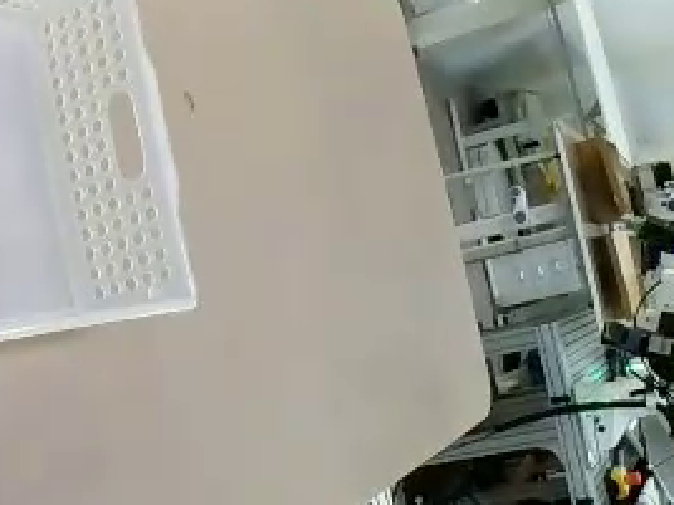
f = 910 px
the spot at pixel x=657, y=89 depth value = 4709 mm
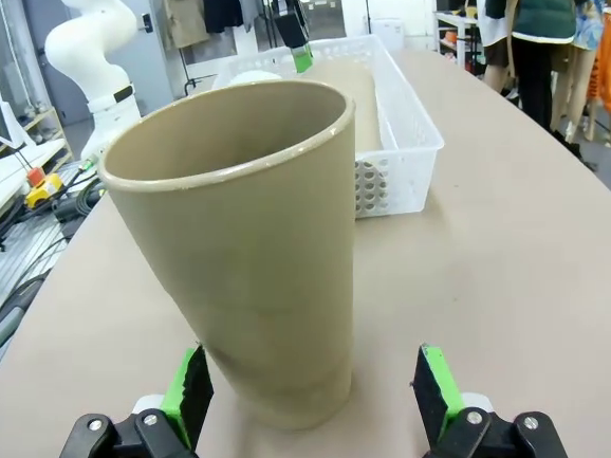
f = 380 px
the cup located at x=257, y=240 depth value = 100 mm
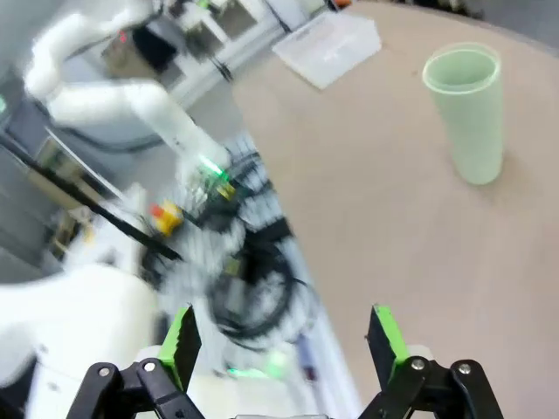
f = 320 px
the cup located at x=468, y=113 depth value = 273 mm
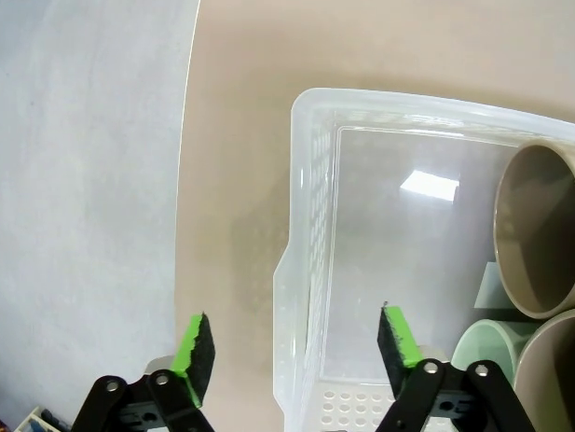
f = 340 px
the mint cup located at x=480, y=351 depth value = 187 mm
